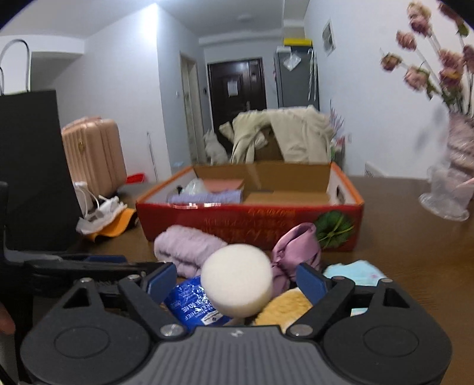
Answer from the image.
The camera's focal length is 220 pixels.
Q1. How much is the distance from the pink suitcase at (x=91, y=141) to the white foam cylinder at (x=236, y=276)?
A1. 537 millimetres

Q2. Determine whether the white foam cylinder at (x=236, y=276) is wider than 100 millimetres.
A2. No

Q3. Range to the pink suitcase at (x=91, y=141)?
A3. 459 millimetres

